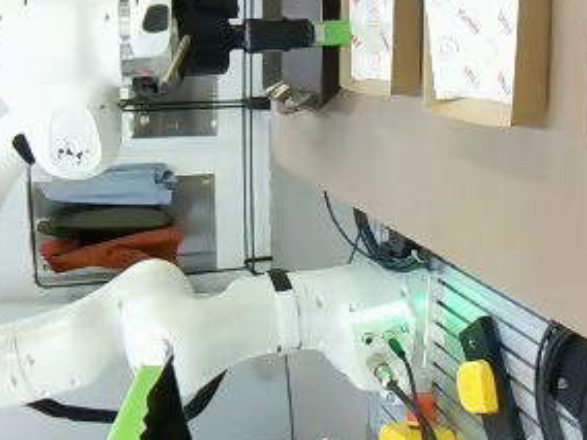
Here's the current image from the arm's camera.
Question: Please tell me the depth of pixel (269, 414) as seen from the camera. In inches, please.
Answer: Depth: 177.9 in.

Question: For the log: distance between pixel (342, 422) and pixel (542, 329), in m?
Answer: It's about 2.887 m.

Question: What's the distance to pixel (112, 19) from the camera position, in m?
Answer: Around 0.650 m.

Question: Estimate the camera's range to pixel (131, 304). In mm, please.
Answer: The camera is 945 mm from pixel (131, 304).

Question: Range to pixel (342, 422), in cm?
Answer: It's 349.1 cm away.

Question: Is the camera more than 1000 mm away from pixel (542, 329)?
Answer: no

